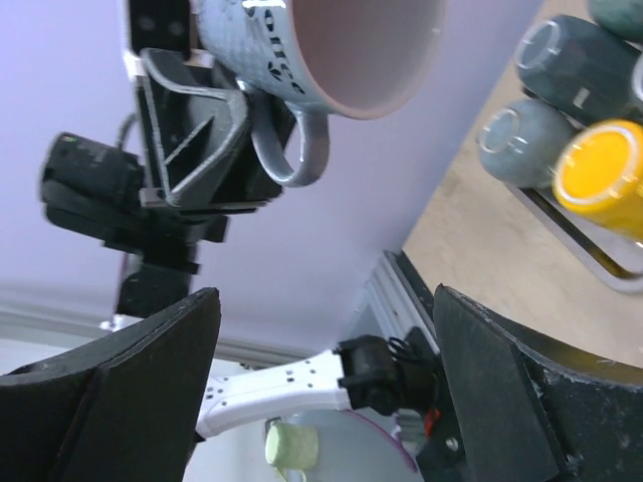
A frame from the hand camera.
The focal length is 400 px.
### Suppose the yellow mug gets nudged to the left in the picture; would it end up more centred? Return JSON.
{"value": "yes"}

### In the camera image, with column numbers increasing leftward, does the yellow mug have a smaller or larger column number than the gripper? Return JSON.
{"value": "smaller"}

